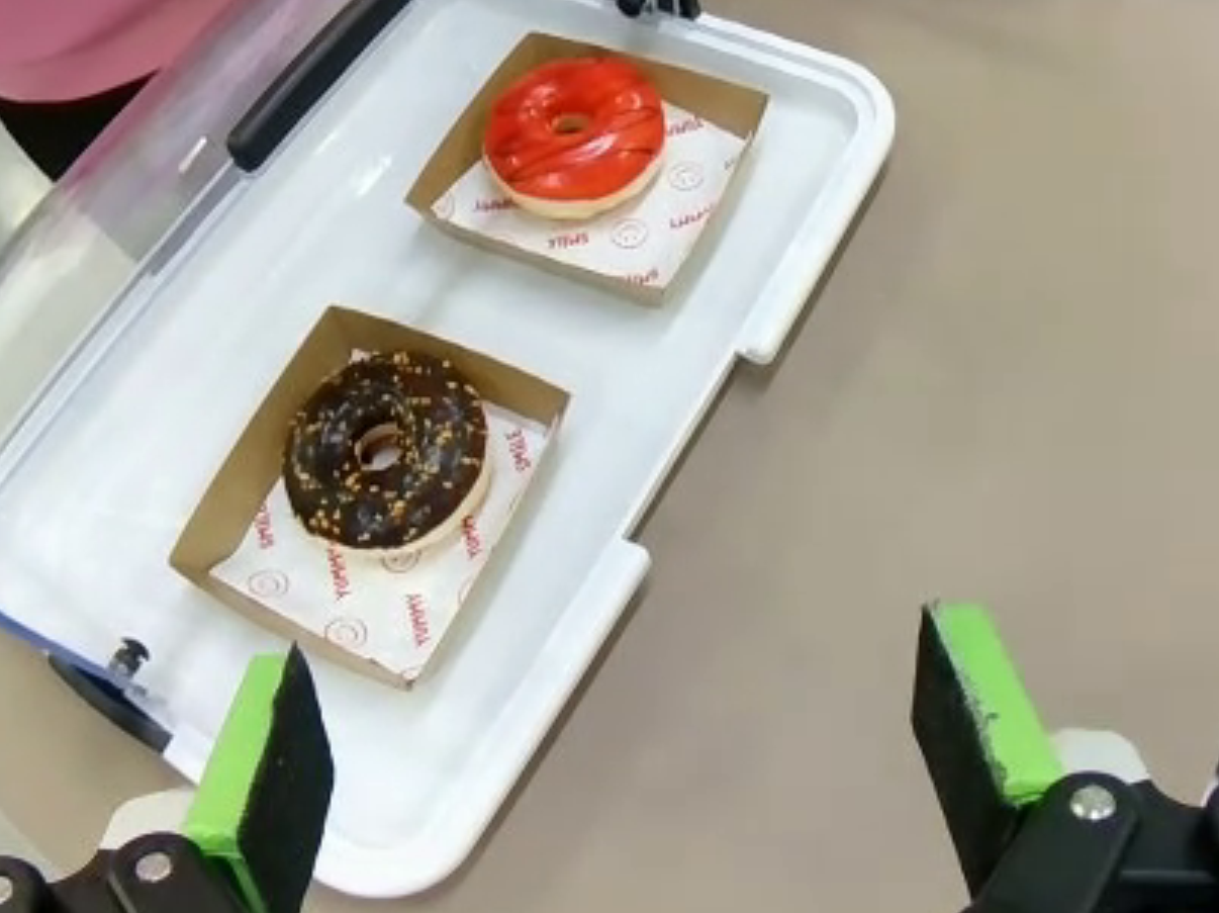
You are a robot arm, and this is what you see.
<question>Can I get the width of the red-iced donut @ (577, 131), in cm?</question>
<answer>9.1 centimeters.</answer>
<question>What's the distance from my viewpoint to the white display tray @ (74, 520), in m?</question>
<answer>0.496 meters.</answer>
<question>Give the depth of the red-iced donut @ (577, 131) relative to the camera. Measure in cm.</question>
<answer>53.7 centimeters.</answer>
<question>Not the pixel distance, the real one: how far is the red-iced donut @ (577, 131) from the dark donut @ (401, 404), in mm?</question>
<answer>165 millimeters.</answer>
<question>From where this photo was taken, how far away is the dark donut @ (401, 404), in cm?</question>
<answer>46.9 centimeters.</answer>
